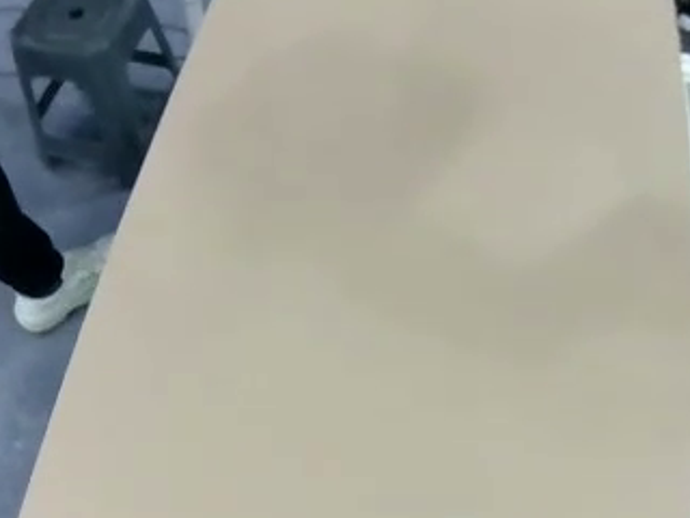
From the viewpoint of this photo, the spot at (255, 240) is 0.777 m away.
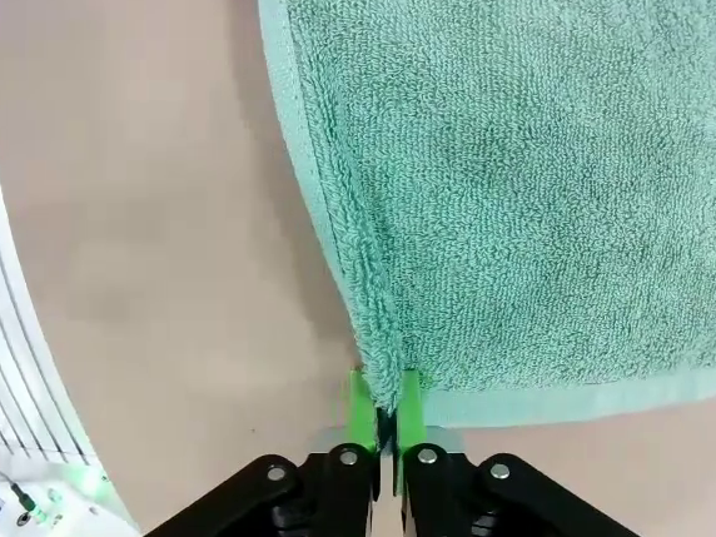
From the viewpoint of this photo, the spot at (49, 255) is 0.140 m away.
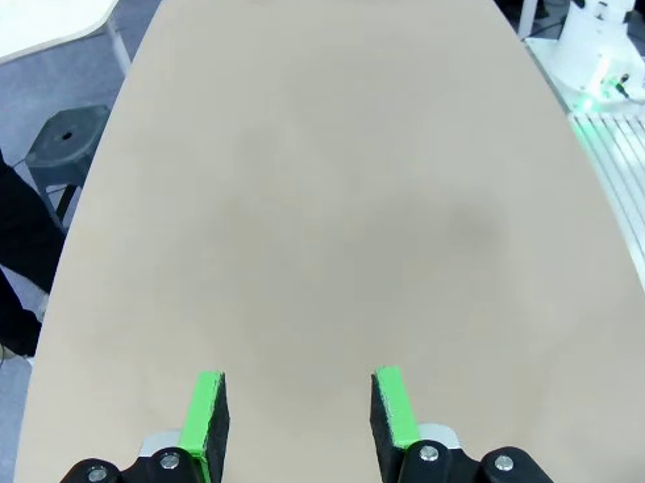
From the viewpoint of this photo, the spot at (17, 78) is 2.410 m away.
